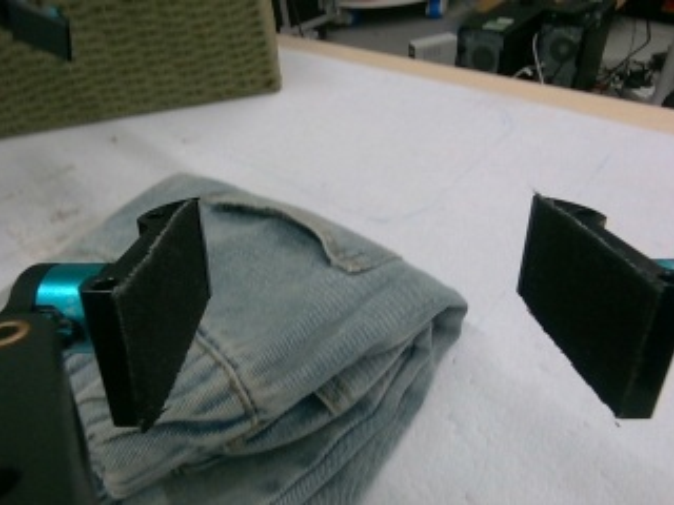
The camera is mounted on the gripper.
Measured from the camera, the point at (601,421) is 185 mm away.
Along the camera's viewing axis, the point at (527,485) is 170 mm out.
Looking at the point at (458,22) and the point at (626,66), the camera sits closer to the point at (626,66).
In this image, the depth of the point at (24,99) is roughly 425 mm.
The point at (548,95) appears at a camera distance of 401 mm.
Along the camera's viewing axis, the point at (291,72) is 498 mm out.
